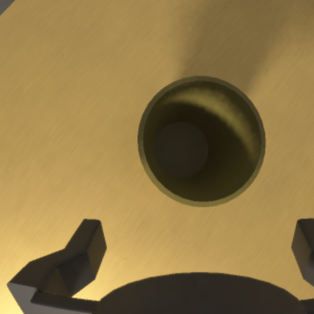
Guess how far the cup at (201, 141) is from the lens. [cm] Return JSON. Answer: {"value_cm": 24.2}
distance from camera to pixel (97, 77) (cm)? Return JSON. Answer: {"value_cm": 24.1}
Need depth of pixel (107, 174) from the camera. [cm] Return JSON. Answer: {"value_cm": 23.8}
Please give distance of pixel (111, 208) from the cup at (201, 141). [cm] Return JSON. Answer: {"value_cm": 9.5}
